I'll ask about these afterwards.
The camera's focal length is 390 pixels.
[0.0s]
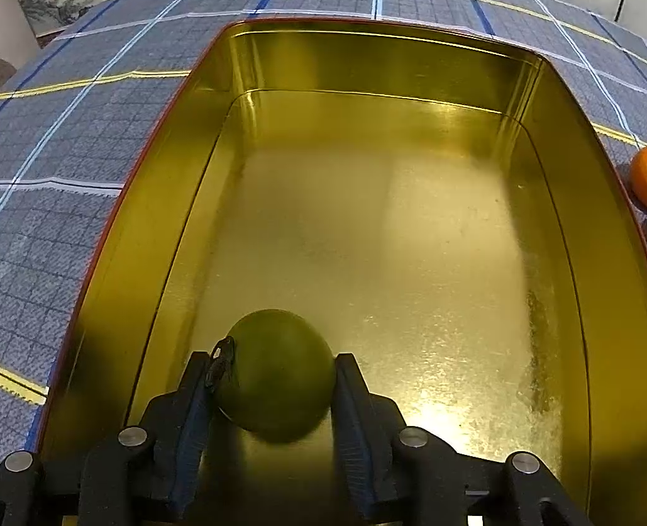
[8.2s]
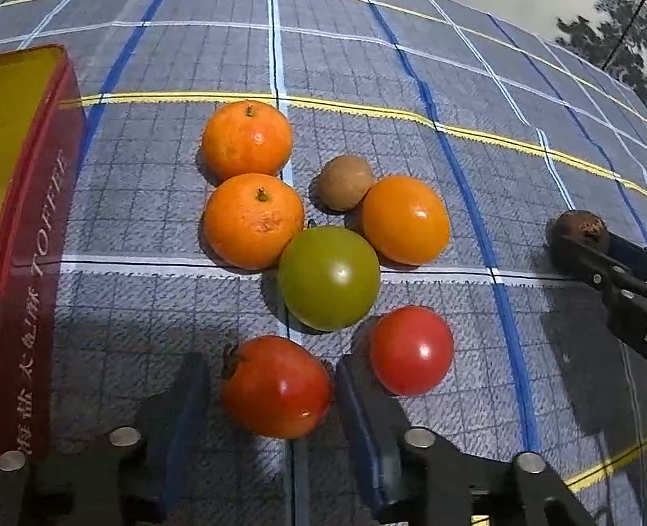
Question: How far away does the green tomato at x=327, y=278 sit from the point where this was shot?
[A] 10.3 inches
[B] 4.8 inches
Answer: [B] 4.8 inches

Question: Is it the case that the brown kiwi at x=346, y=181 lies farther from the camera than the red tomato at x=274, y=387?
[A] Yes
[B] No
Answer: [A] Yes

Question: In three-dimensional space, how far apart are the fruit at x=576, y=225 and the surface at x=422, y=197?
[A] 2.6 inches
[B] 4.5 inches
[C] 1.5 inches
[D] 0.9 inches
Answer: [B] 4.5 inches

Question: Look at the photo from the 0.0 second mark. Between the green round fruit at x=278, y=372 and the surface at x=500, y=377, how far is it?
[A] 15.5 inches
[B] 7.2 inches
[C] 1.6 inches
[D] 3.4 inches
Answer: [D] 3.4 inches

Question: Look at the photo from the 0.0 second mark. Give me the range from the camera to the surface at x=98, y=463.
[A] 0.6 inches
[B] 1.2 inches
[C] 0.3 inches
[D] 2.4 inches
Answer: [D] 2.4 inches

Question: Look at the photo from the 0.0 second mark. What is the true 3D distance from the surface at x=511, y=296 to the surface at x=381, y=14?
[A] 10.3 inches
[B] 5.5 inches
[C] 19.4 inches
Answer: [A] 10.3 inches

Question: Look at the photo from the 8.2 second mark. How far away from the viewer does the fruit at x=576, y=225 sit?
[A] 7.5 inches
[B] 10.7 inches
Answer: [A] 7.5 inches

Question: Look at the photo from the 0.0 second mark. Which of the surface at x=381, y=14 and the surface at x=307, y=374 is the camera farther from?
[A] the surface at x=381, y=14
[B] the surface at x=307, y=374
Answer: [A] the surface at x=381, y=14

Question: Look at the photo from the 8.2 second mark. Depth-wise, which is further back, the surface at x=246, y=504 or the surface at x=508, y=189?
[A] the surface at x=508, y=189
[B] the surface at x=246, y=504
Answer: [A] the surface at x=508, y=189

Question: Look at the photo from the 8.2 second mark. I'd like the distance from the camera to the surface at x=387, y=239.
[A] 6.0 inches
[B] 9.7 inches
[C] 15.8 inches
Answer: [A] 6.0 inches

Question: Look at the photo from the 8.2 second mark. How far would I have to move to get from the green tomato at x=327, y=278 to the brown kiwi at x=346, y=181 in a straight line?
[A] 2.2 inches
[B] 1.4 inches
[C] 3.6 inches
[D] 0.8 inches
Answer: [A] 2.2 inches

